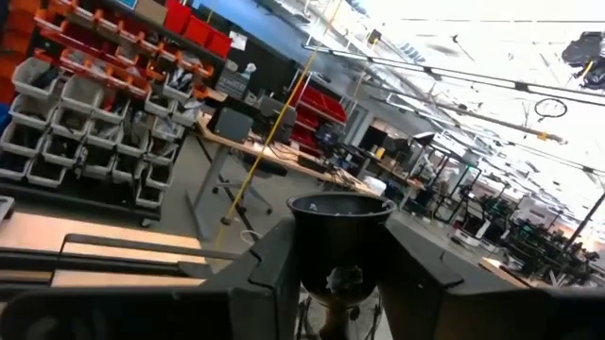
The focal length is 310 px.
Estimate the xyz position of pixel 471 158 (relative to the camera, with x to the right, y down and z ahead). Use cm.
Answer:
(289.5, -22.2, 525.2)

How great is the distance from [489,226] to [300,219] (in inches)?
225.86

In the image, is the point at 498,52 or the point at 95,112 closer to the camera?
the point at 95,112

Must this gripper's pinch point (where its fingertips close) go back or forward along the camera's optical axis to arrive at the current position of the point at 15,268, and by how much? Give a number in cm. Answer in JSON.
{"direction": "forward", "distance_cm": 26.6}

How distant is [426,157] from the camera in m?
5.327

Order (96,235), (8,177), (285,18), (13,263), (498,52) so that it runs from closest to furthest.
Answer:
(13,263), (96,235), (8,177), (498,52), (285,18)

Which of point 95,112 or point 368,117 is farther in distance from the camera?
point 368,117

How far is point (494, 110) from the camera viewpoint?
15.882 feet

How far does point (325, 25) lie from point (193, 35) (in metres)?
3.441

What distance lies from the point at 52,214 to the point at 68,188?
209 millimetres

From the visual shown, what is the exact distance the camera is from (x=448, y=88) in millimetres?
5222

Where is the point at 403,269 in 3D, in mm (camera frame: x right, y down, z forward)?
(24, 24, 73)

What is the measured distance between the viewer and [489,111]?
16.035 ft

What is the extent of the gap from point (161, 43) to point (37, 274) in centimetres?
170.9

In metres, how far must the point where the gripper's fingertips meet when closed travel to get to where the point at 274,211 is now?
3.289

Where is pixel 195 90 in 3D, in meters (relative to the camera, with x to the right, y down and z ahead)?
(-0.696, -0.513, 1.923)

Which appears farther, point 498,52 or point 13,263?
point 498,52

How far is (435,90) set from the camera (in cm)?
529.0

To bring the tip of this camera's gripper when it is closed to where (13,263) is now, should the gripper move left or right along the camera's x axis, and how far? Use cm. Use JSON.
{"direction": "left", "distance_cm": 37.7}

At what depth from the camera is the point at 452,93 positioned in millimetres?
5225

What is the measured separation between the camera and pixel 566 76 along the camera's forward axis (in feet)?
11.579

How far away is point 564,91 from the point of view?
11.538 feet

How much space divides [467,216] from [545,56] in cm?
264.5

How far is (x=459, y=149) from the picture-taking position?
5305mm

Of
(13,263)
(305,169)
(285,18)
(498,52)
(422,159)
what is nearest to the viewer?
(13,263)

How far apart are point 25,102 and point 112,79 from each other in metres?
0.434

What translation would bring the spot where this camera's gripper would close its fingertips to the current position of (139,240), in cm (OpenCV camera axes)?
(-31.1, 10.8, 43.9)
